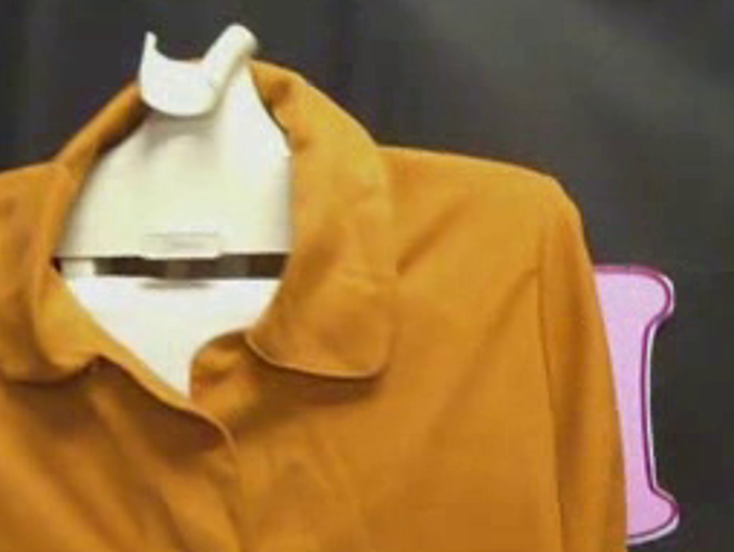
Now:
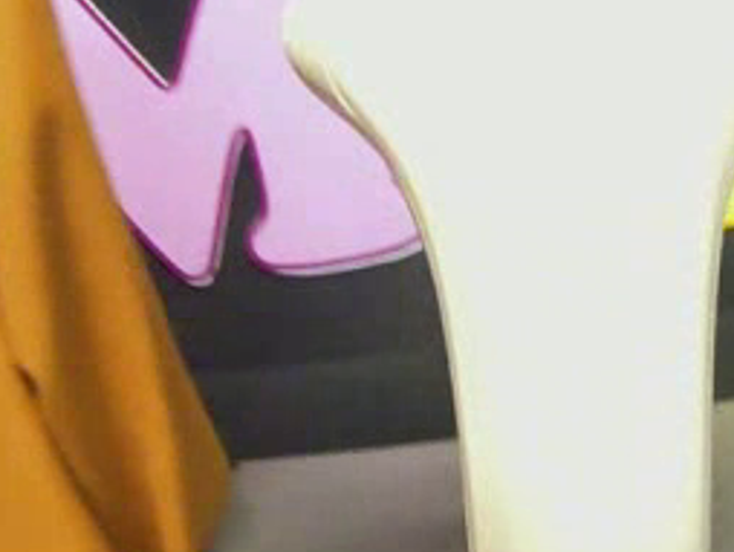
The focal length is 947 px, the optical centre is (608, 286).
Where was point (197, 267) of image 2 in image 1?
hidden
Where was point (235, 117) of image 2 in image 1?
hidden
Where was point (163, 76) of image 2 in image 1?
hidden
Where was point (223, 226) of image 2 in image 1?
hidden
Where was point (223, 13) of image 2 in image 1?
hidden
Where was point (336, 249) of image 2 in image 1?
hidden
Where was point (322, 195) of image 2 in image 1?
hidden
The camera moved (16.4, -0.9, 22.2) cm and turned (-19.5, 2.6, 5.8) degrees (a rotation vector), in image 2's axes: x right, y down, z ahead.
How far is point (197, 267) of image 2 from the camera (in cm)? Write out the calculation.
Match in image 1: hidden, so can't triangulate
Depth by eye ~ 71.7 cm
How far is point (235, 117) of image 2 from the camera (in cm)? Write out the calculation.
Match in image 1: hidden, so can't triangulate
Depth by eye ~ 66.6 cm
